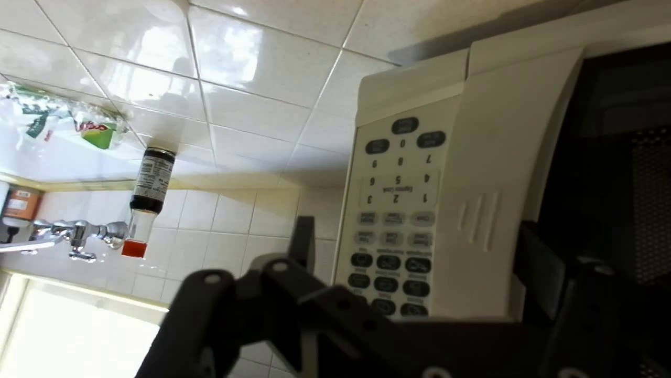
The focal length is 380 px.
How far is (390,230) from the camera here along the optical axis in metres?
0.223

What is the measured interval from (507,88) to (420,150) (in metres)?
0.056

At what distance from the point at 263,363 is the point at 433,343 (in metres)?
0.625

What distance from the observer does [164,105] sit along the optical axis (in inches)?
16.79

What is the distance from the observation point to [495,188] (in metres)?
0.175

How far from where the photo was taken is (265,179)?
2.238 ft

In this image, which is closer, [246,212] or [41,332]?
[246,212]

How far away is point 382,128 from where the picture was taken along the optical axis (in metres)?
0.245

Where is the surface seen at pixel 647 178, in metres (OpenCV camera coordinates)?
(0.139, -0.005, 0.174)

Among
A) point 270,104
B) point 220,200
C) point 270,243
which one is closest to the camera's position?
point 270,104

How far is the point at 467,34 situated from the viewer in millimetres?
242

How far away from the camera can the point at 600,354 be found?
75 mm

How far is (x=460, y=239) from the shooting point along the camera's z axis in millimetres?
178

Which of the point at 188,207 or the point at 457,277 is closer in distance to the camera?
the point at 457,277

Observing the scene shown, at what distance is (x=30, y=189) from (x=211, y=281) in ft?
4.782

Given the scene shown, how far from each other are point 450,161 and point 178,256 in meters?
0.764

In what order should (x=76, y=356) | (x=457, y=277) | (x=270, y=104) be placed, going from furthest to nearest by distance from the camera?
1. (x=76, y=356)
2. (x=270, y=104)
3. (x=457, y=277)

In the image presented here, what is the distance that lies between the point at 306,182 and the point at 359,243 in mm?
439

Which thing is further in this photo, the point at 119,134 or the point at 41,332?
the point at 41,332

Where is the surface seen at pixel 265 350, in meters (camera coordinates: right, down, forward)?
(-0.122, 0.268, 0.644)

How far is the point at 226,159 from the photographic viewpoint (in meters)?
0.601

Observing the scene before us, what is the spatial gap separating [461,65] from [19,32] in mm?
356

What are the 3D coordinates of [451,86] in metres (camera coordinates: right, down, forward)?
(0.066, -0.060, 0.224)
